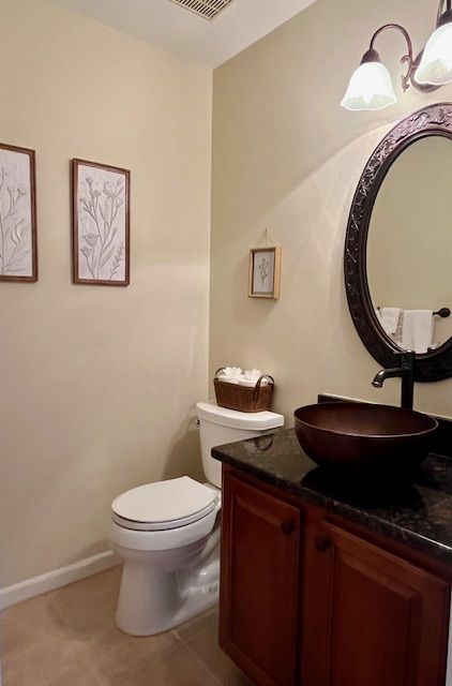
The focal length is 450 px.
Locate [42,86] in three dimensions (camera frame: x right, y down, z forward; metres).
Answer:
(-0.77, -1.07, 1.87)

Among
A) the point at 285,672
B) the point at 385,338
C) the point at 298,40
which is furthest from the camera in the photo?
the point at 298,40

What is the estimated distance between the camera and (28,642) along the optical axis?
1.74 meters

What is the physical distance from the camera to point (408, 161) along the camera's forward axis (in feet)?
5.03

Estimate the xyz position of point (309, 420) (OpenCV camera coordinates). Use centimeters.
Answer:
(28, 26, 150)

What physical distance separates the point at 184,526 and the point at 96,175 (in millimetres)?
1568

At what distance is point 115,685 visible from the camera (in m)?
1.54

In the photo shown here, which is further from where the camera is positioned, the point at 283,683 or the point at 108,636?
the point at 108,636

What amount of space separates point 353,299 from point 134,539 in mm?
1238

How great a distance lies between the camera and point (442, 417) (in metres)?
1.46

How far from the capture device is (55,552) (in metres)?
2.06

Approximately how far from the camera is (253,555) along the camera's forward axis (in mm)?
1377

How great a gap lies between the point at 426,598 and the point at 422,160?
4.26 feet

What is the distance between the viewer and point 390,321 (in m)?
1.61

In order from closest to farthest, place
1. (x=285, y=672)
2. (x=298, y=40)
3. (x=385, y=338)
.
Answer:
(x=285, y=672) < (x=385, y=338) < (x=298, y=40)

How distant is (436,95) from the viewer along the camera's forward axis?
4.74 feet

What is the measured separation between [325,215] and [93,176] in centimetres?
105

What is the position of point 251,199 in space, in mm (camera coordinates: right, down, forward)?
(124, -706, 2201)

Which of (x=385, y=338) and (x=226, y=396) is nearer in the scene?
(x=385, y=338)

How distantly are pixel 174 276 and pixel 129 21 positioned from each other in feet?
3.77

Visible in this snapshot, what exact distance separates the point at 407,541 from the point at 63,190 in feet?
6.08

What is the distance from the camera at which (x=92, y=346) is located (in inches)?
82.9

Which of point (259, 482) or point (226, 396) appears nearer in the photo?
point (259, 482)
